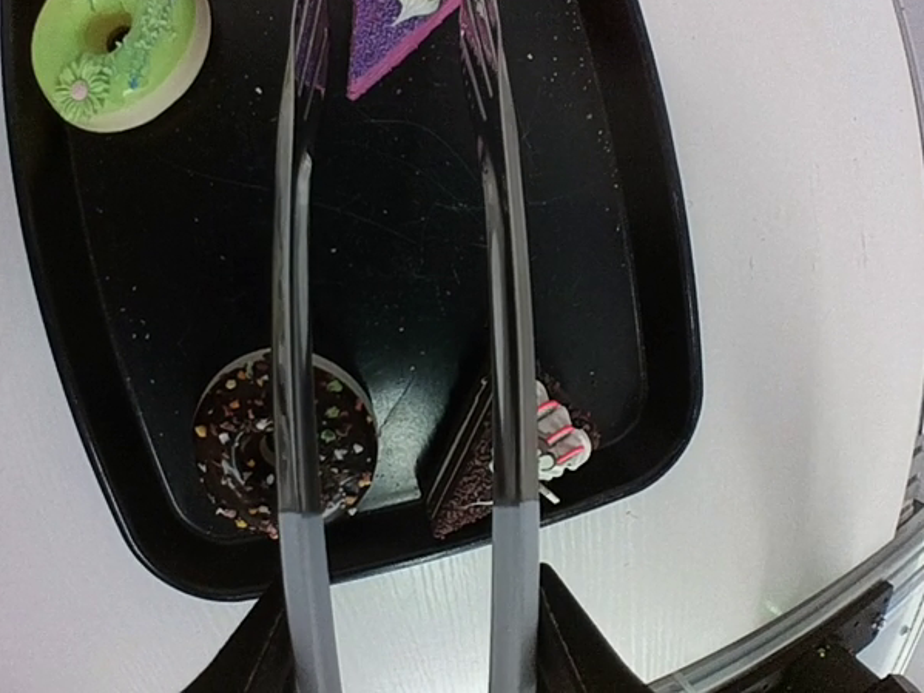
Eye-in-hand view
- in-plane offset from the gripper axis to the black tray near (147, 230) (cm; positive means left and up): (10, 4)
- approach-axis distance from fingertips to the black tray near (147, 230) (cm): 12
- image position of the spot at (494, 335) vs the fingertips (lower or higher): higher
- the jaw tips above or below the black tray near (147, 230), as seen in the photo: below
